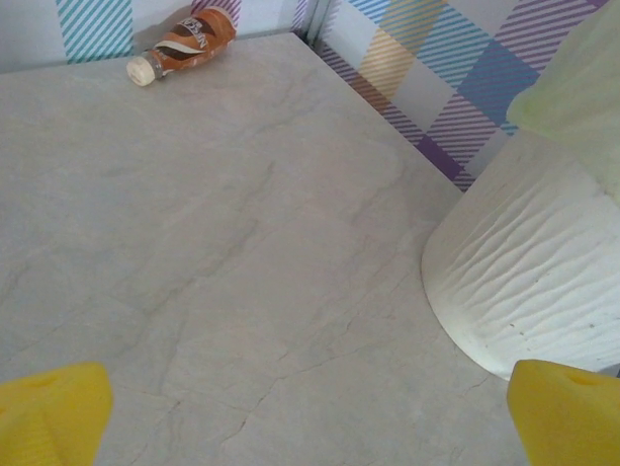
<question>Farther one, the point at (308, 346) or the point at (599, 162)? Return JSON.</question>
<answer>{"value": "point at (308, 346)"}</answer>
<question>Farther one, the point at (513, 240) or the point at (594, 66)? Return JSON.</question>
<answer>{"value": "point at (513, 240)"}</answer>
<question>Farther one, the point at (121, 181) or the point at (560, 296)? Return JSON.</question>
<answer>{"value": "point at (121, 181)"}</answer>
<question>Does the gap between the lens and the point at (57, 23) exceed 34 cm? Return JSON.</question>
<answer>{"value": true}</answer>
<question>Distance, the point at (599, 162) to the point at (57, 23)? Give it in cm. Return JSON.</question>
<answer>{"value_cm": 55.9}</answer>
<question>how far between the point at (513, 240) and the point at (594, 66)
Give it in cm. Return JSON.</question>
<answer>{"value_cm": 14.0}</answer>
<question>how far the point at (560, 296) from the point at (121, 181)
Give it in cm. Return JSON.</question>
<answer>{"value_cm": 42.2}</answer>
